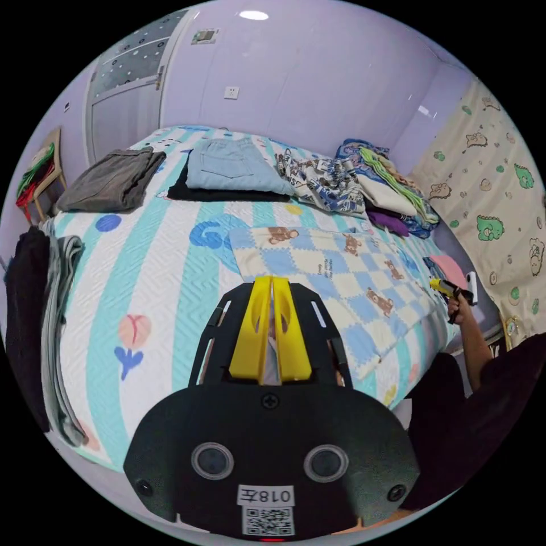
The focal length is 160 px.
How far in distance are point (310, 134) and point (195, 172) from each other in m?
1.356

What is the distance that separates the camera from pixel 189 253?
31.4 cm

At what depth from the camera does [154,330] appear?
0.206m

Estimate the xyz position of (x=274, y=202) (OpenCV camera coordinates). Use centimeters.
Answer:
(-0.3, -26.3, 53.1)

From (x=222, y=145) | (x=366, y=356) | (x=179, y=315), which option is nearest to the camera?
(x=179, y=315)

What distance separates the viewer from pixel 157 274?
260mm

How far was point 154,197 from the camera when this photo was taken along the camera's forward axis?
0.371m

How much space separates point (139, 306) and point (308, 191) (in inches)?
24.02

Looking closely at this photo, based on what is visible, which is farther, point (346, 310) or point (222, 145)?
point (222, 145)

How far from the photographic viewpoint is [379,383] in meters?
0.271

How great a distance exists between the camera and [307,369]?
6.3cm

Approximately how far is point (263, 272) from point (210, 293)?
0.116 m

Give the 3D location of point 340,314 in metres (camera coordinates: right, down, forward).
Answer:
(0.146, 0.083, 0.336)

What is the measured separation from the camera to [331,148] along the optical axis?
121.7cm

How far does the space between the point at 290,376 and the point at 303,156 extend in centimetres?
137.0

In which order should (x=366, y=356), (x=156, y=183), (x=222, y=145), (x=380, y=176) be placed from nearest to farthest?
1. (x=366, y=356)
2. (x=156, y=183)
3. (x=222, y=145)
4. (x=380, y=176)

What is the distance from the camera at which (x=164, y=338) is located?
20.6 cm

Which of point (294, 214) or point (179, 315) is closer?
point (179, 315)

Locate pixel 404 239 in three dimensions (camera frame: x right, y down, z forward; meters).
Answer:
(0.808, -0.234, 0.795)

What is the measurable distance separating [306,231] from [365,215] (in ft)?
1.473

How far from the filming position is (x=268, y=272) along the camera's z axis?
342 millimetres

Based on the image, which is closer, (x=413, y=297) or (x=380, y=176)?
(x=413, y=297)

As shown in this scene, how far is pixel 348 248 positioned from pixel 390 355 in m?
0.343
